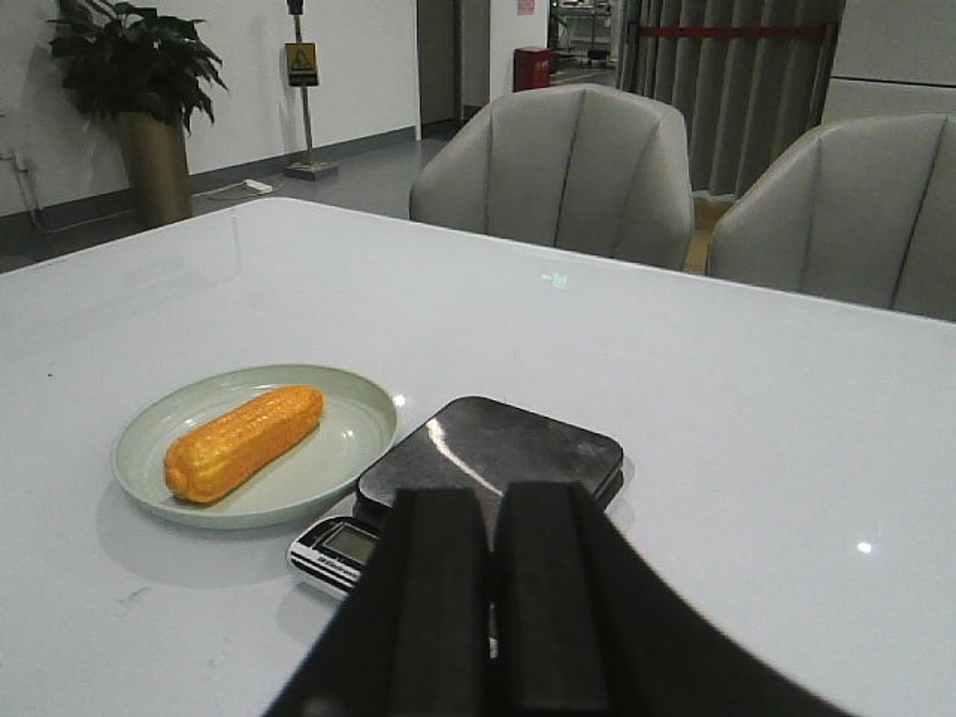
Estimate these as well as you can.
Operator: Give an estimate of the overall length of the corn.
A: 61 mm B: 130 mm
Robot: B: 130 mm
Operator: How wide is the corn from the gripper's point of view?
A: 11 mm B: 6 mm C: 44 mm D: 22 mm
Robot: C: 44 mm
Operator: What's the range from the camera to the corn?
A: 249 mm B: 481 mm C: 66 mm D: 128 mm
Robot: B: 481 mm
